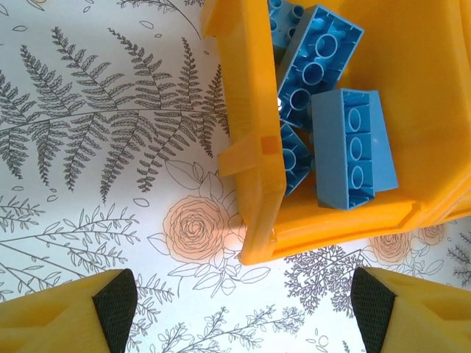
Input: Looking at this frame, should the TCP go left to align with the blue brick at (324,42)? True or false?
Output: False.
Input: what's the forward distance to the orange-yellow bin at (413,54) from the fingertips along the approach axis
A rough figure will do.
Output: About 11 centimeters.
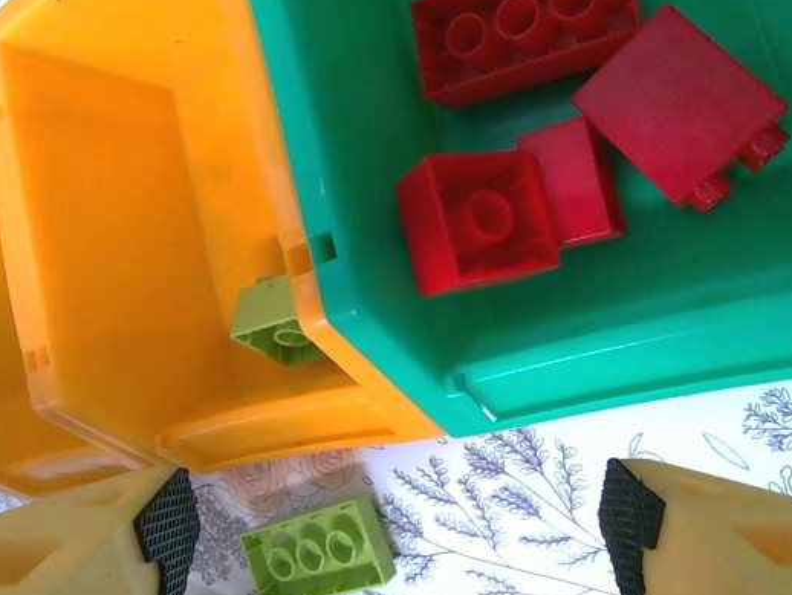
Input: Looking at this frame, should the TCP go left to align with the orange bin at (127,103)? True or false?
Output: True.
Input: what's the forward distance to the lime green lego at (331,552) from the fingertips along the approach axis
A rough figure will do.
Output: About 9 centimeters.
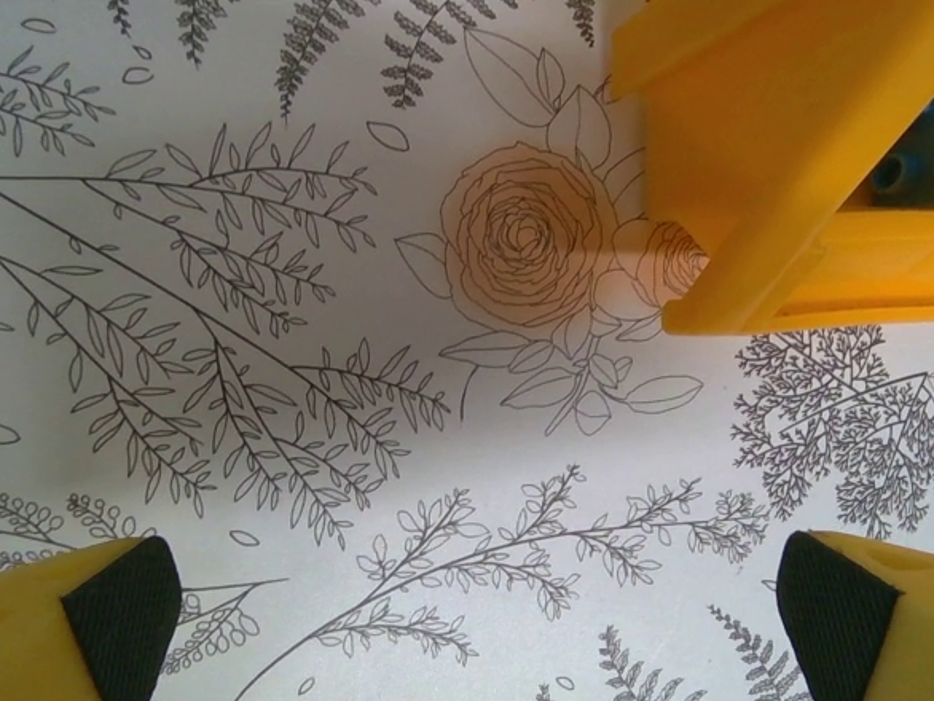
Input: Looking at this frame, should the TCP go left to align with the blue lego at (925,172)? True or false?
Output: False.
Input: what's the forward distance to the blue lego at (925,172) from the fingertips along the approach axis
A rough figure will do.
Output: About 7 centimeters.
